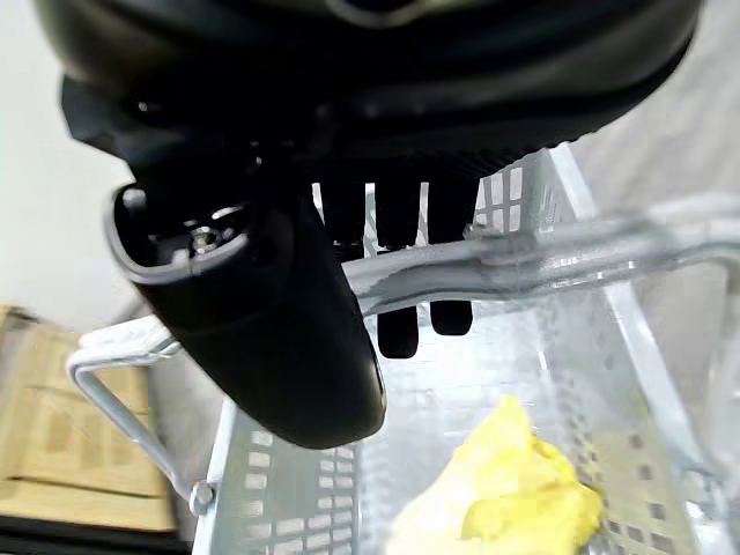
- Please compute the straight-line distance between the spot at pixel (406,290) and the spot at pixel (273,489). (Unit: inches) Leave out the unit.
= 9.6
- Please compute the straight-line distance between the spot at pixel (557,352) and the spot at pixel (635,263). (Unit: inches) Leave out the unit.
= 10.1
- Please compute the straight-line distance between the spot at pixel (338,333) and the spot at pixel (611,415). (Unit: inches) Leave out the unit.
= 9.5
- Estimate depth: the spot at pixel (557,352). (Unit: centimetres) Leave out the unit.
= 32.0
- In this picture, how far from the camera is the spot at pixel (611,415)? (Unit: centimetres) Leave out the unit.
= 22.8
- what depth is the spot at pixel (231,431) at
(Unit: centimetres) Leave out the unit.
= 25.6
